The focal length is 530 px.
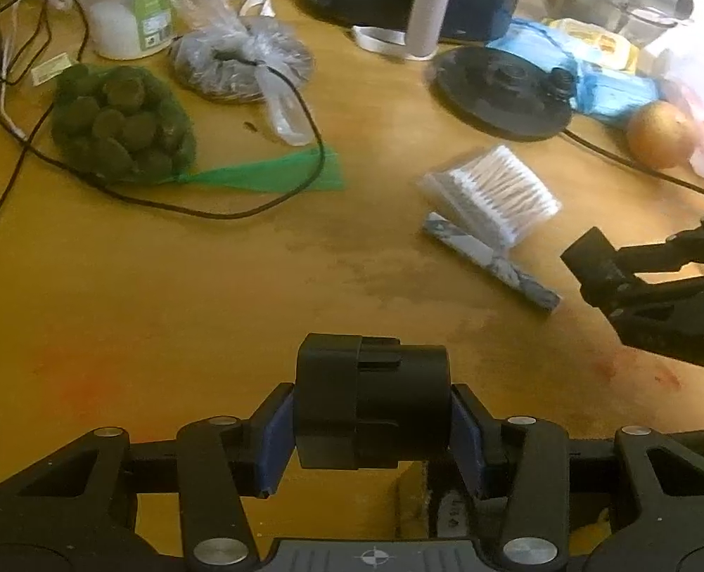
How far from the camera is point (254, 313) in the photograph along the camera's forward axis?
338 millimetres

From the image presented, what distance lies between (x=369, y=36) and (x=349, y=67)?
53mm

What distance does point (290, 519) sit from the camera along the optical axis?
0.892 ft

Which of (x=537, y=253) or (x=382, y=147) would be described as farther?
(x=382, y=147)

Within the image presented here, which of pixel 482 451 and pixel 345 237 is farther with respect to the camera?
pixel 345 237

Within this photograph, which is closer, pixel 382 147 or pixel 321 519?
pixel 321 519

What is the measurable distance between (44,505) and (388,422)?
0.086 m

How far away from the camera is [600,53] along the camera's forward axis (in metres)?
0.545

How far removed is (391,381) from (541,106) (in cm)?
44.8

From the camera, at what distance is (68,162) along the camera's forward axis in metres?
0.374

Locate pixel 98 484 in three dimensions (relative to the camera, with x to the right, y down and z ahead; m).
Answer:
(-0.041, 0.032, 0.073)

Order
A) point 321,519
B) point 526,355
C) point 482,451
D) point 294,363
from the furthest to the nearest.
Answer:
point 526,355
point 294,363
point 321,519
point 482,451

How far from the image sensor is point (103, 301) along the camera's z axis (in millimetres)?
325

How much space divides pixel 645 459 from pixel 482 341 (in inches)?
10.95

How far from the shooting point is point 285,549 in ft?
0.206

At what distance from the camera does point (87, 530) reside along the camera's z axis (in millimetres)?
61

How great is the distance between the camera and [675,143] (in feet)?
1.480

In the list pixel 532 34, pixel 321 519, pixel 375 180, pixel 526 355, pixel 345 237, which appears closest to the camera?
pixel 321 519

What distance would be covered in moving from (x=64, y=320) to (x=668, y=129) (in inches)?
22.22

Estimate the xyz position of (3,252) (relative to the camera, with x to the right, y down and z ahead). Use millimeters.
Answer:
(-262, -24, 330)

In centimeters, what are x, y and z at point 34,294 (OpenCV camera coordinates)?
(-22.1, 0.7, 31.7)

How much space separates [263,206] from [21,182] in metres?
0.211

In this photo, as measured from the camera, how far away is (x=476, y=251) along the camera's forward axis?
1.245 feet
